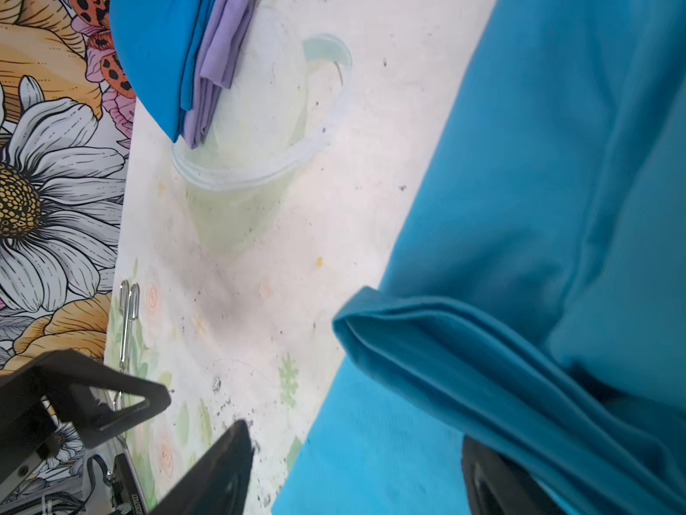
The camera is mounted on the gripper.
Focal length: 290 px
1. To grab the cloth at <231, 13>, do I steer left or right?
left
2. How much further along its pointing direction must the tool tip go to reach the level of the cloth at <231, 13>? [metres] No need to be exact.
0.23 m
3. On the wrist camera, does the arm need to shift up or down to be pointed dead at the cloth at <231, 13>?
up
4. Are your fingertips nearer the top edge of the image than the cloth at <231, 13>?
no
